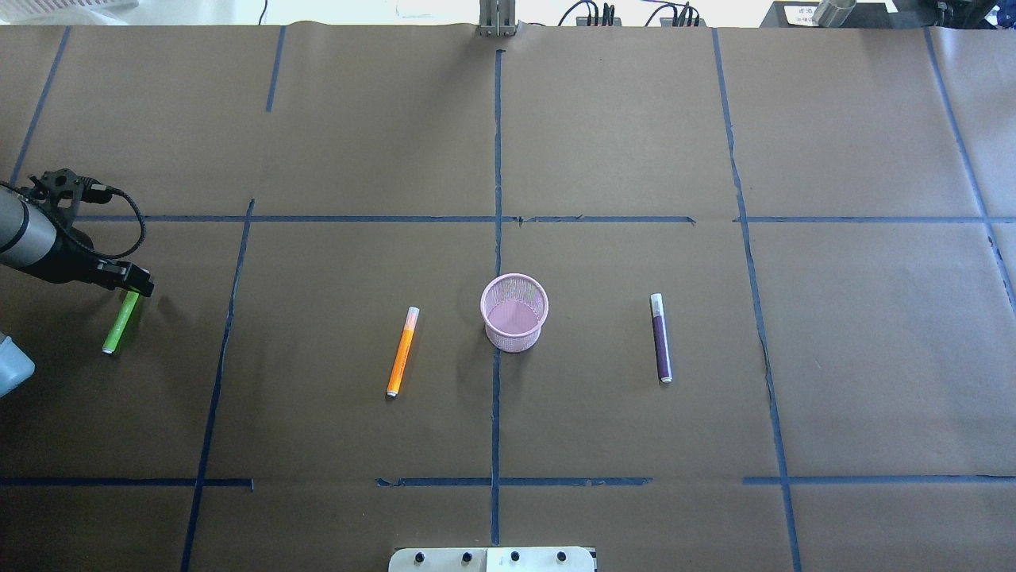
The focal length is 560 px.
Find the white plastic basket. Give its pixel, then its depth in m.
(32, 7), 1.129 m
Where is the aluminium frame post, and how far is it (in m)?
(498, 17), 0.989 m
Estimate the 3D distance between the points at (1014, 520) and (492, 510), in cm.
70.2
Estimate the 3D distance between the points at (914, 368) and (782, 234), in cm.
26.9
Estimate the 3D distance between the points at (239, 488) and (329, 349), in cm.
21.9
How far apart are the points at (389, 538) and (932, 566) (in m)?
0.71
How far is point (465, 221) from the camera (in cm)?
89.6
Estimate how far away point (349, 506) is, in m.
0.74
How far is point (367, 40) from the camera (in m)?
1.03
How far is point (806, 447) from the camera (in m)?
0.78
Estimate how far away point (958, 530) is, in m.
0.74
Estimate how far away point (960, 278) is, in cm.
86.8
